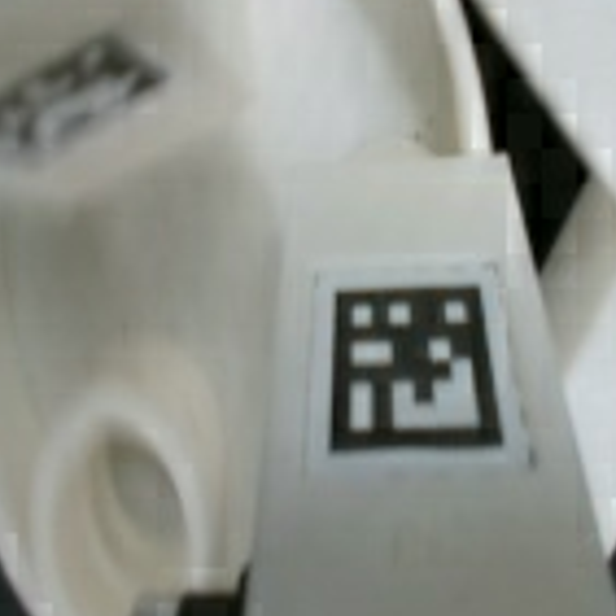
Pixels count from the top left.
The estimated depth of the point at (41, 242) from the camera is 5.7 in.
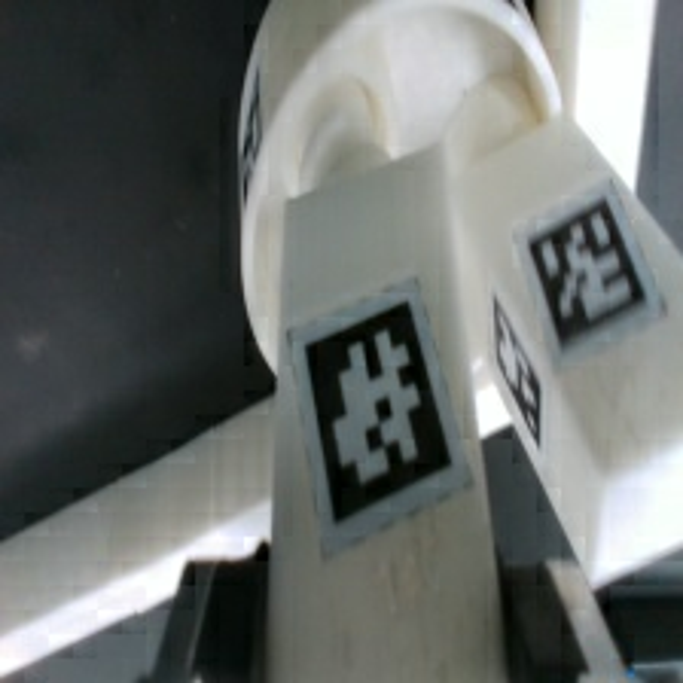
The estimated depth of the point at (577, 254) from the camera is 4.8 in.
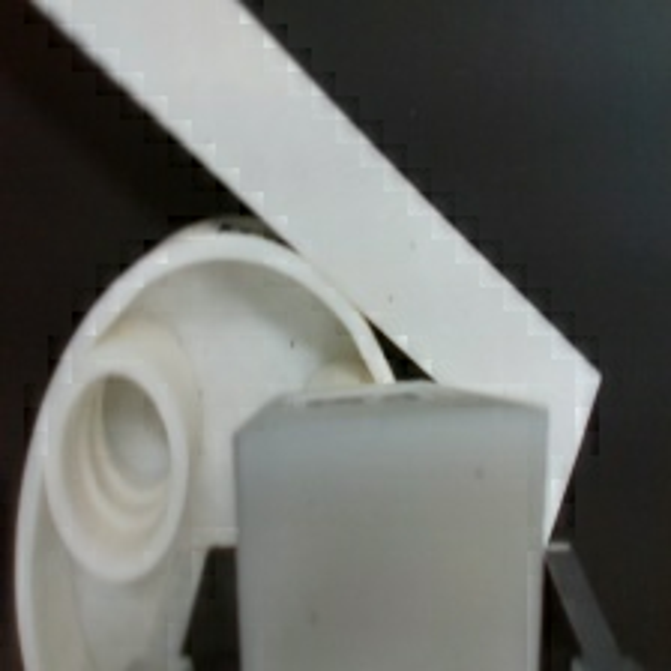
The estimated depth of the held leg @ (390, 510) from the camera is 2.6 in.
